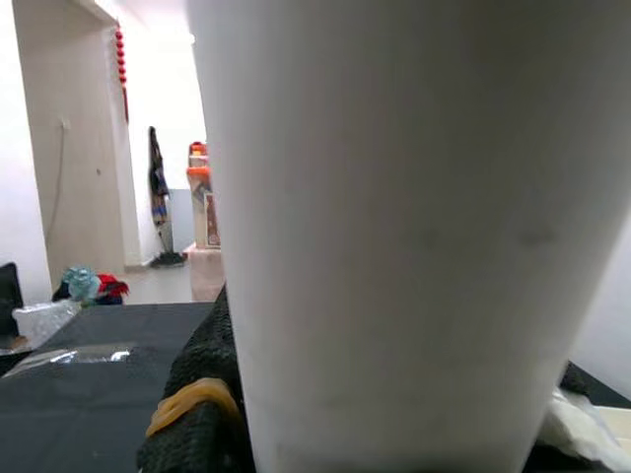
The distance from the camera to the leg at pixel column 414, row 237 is 48 millimeters.
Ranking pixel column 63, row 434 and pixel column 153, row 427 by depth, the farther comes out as pixel column 63, row 434.
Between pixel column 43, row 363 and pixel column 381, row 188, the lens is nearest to pixel column 381, row 188.
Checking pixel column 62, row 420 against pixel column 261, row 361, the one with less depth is pixel column 261, row 361.
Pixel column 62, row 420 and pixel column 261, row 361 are 466 millimeters apart.
